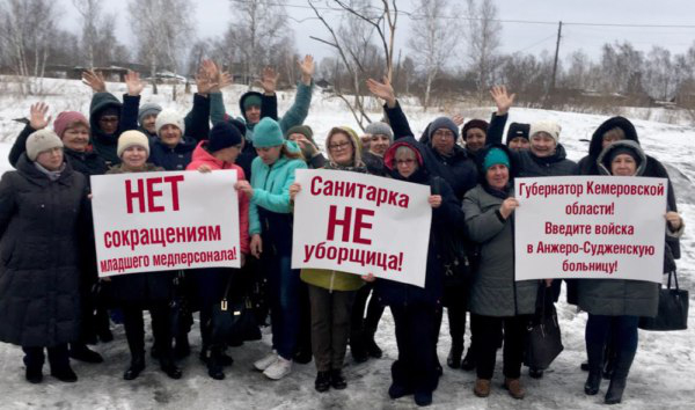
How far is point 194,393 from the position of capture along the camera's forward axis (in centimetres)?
438

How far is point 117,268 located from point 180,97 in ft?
91.9

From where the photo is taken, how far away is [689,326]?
5918 mm

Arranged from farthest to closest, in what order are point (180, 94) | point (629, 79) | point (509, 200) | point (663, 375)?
point (629, 79) → point (180, 94) → point (663, 375) → point (509, 200)

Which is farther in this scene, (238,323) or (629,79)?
(629,79)

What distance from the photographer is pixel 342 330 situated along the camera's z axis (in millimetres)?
4395

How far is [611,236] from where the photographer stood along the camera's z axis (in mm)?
4254

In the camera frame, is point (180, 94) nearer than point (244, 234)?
No

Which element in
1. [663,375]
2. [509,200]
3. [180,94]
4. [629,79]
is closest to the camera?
[509,200]

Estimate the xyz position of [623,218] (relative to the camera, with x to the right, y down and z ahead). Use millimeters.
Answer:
(2166, 104, 4234)

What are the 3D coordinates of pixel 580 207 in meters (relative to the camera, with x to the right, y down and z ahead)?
(1.85, 0.02, 4.28)

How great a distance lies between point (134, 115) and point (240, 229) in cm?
178

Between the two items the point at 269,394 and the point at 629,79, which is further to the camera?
the point at 629,79

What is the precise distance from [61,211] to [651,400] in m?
4.95

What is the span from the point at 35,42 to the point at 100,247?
3905cm

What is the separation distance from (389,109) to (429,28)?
110 feet

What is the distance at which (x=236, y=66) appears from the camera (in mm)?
56000

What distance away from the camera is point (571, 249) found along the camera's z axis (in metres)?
4.29

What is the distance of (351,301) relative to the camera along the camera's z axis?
4402 millimetres

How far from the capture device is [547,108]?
1176 inches

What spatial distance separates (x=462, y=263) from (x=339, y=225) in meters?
1.00

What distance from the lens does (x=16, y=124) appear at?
19.8 meters

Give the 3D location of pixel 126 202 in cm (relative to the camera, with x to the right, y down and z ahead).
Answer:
(-177, -2, 433)
